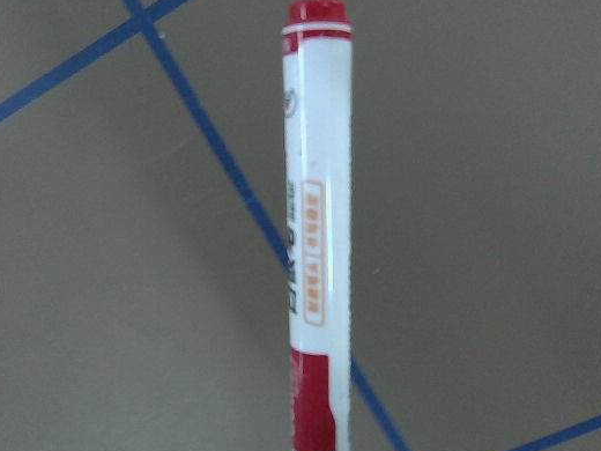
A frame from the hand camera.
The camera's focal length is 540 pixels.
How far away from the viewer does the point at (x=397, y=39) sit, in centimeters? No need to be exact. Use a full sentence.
The point at (x=397, y=39) sits 34 cm from the camera.
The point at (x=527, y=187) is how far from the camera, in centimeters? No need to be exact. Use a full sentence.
From the viewpoint of this photo, the point at (x=527, y=187) is 36 cm away.
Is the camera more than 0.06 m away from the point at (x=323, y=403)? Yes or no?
Yes
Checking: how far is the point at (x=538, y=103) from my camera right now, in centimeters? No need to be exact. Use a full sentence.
The point at (x=538, y=103) lies at roughly 35 cm from the camera.
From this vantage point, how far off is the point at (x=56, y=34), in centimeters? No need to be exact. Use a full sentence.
The point at (x=56, y=34) appears at a camera distance of 35 cm.
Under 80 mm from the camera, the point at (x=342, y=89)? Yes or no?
No
